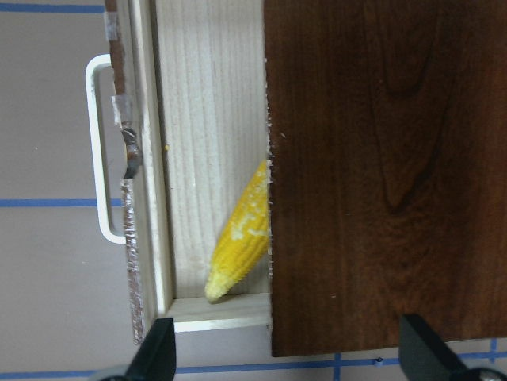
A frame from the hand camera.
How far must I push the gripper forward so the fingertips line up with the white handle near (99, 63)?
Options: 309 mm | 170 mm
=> 170 mm
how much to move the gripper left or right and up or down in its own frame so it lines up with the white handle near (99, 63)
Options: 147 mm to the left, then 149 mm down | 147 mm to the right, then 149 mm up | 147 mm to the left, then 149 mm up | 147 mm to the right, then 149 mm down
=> 147 mm to the left, then 149 mm up
